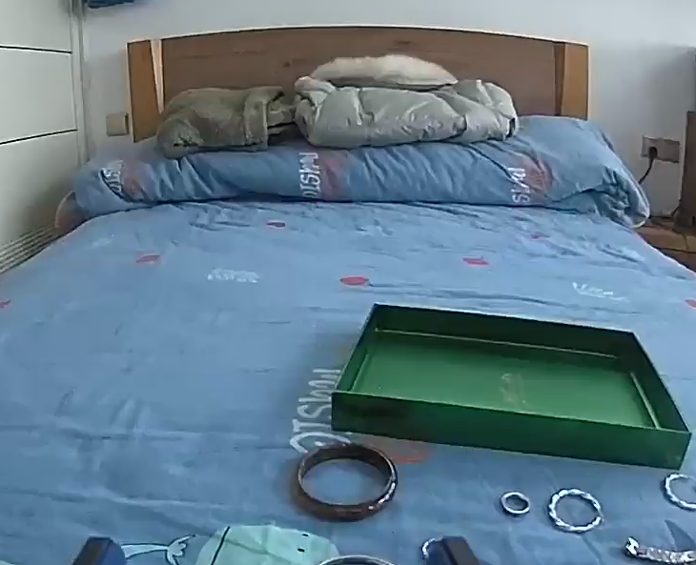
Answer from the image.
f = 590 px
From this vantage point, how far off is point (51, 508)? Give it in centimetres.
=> 36.0 cm
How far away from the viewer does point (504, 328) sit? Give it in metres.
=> 0.634 m
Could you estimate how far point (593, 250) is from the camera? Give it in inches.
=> 45.2 in
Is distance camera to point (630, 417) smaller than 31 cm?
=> no
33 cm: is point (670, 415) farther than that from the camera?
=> yes
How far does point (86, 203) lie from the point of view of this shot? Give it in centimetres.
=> 144.5 cm
